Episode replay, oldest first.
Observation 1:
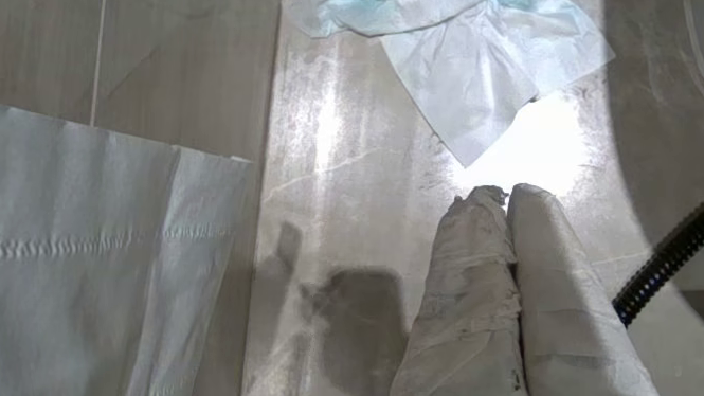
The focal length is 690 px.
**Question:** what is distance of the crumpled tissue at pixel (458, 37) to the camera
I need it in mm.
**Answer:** 585

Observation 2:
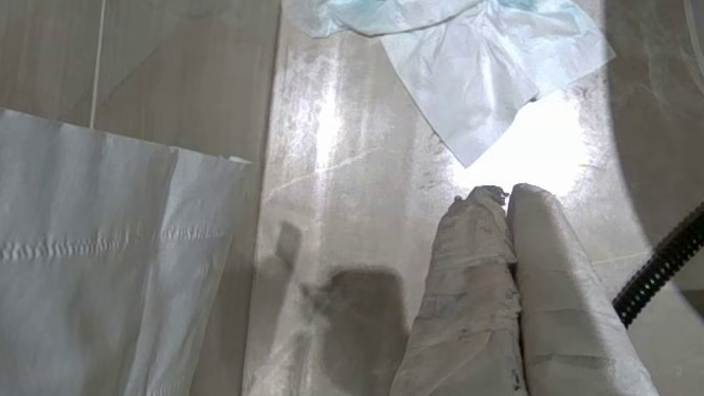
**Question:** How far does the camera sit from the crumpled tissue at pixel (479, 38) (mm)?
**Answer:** 582

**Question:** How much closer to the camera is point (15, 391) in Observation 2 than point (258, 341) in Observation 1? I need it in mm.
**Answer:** 466

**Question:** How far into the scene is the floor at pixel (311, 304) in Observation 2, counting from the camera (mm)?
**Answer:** 599

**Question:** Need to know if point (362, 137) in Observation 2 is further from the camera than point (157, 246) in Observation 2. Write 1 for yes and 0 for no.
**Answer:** 1

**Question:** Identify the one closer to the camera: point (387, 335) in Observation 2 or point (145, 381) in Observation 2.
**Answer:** point (145, 381) in Observation 2

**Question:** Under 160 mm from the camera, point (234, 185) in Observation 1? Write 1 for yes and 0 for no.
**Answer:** 0

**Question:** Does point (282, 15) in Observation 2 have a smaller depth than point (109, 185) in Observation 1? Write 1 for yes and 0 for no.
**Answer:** 0

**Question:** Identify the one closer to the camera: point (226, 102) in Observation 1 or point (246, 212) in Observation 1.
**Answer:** point (226, 102) in Observation 1

